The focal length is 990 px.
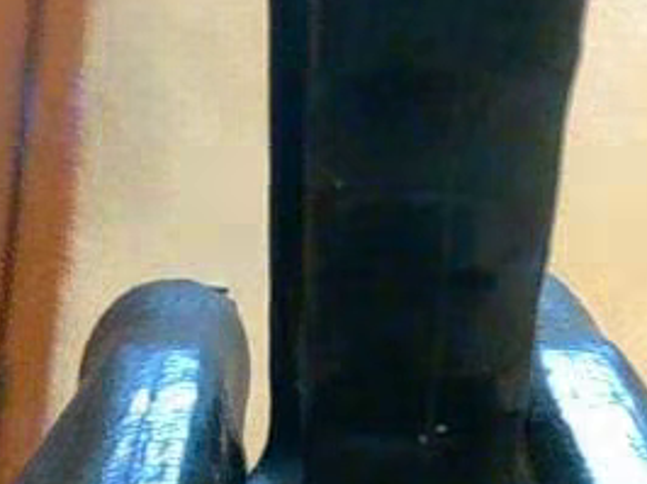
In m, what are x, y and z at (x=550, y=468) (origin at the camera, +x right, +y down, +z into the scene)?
(0.015, 0.015, 0.067)

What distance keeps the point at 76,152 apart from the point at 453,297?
0.525 m

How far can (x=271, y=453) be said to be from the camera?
70 mm

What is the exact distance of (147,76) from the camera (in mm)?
552

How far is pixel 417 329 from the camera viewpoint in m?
0.058

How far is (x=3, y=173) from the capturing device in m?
0.547

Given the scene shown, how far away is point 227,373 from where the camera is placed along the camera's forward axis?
7.6 centimetres

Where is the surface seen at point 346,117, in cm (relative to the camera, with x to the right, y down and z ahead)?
(0.1, -0.7, 5.7)

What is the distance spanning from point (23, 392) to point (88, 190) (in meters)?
0.127

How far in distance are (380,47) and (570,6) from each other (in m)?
0.011

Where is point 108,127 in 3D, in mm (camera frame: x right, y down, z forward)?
(-124, -67, 558)

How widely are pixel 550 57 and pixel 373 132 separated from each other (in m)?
0.011

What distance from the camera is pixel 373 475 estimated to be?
0.061m

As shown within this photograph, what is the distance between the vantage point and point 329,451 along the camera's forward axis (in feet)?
0.202

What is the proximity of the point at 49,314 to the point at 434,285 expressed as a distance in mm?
534

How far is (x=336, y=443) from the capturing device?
0.201 ft

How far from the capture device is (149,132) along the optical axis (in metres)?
0.558

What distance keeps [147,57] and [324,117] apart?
513 millimetres
